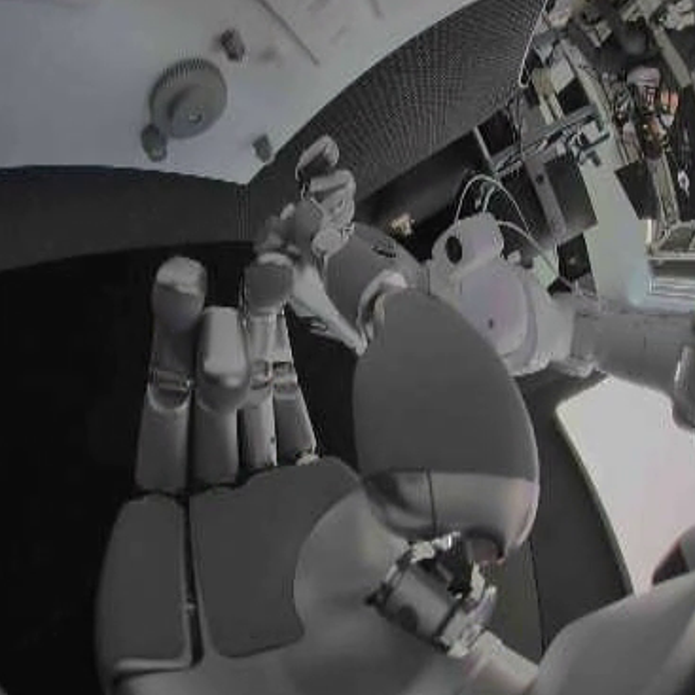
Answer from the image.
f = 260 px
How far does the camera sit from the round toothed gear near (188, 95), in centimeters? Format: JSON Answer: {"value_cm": 11.7}
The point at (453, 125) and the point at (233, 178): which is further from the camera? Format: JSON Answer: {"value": "point at (453, 125)"}
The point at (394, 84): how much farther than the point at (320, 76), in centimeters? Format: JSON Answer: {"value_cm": 6.2}
